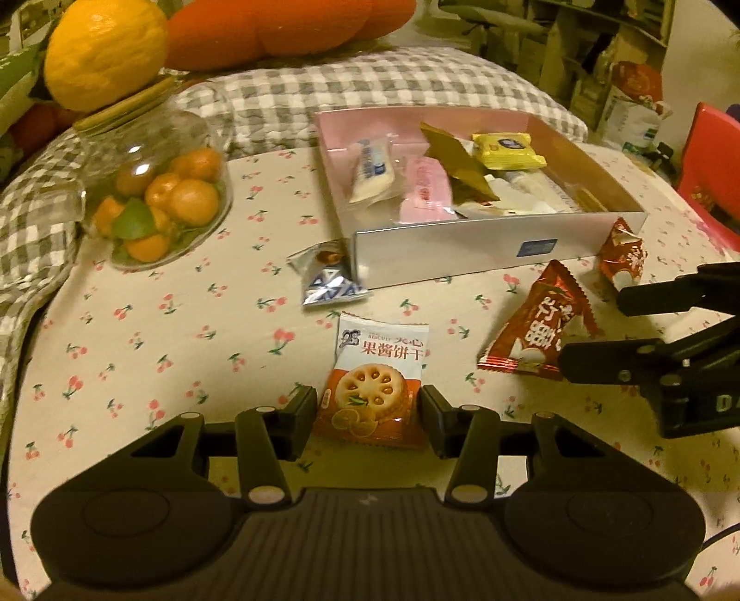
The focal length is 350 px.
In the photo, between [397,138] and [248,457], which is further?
[397,138]

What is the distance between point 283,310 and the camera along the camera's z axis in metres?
0.201

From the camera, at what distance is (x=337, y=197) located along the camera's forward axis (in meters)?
0.199

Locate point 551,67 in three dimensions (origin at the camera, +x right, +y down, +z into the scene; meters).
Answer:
(1.172, -1.566, 1.525)

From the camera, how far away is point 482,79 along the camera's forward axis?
34.7 centimetres

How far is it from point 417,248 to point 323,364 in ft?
0.270

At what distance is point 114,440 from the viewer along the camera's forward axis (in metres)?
0.144

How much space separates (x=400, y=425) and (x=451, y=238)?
0.348 feet

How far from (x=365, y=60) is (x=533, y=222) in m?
0.314

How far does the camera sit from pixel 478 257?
8.07 inches

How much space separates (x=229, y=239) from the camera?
0.787 ft

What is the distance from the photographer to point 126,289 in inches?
8.31

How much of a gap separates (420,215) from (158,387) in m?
0.194

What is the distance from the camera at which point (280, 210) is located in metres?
0.259

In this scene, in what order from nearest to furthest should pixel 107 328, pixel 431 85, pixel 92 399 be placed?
pixel 92 399, pixel 107 328, pixel 431 85

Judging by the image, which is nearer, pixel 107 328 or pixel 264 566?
pixel 264 566

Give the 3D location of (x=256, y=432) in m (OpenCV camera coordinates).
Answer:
(-0.029, 0.031, 0.085)
